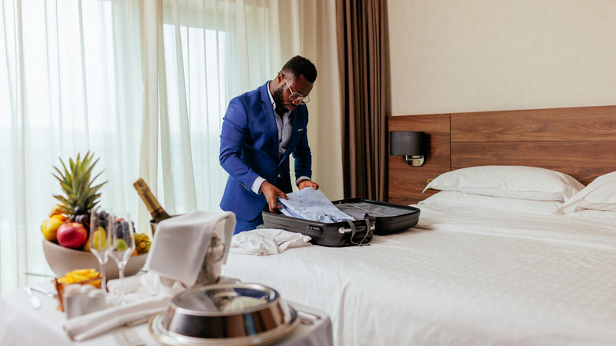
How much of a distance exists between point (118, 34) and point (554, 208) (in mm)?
2745

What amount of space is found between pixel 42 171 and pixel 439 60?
9.71 feet

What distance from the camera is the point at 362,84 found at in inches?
168

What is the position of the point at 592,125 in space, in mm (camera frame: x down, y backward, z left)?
(-294, -3105, -1781)

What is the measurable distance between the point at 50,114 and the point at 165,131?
671mm

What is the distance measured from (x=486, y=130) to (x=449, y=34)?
0.87 metres

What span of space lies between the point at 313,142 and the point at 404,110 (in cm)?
86

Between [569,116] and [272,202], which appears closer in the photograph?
[272,202]

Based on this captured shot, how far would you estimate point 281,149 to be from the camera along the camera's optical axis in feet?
9.11

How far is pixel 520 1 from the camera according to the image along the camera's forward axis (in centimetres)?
350

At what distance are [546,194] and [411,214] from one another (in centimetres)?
114

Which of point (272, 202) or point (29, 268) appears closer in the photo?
point (272, 202)

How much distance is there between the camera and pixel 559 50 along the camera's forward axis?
3.33 m

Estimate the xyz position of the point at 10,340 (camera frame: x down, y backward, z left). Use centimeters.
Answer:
(40, -120, 72)

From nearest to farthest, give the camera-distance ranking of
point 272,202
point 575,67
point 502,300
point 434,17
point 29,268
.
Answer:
point 502,300 → point 272,202 → point 29,268 → point 575,67 → point 434,17

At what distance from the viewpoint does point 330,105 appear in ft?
13.5

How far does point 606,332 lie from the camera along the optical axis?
3.77 feet

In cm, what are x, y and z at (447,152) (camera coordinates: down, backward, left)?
(-16, -382, -107)

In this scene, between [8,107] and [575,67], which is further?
[575,67]

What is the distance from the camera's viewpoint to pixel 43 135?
9.07ft

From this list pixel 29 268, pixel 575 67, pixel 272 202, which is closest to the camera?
pixel 272 202

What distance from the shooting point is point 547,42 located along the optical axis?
3.38 metres

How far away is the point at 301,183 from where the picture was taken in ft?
8.61
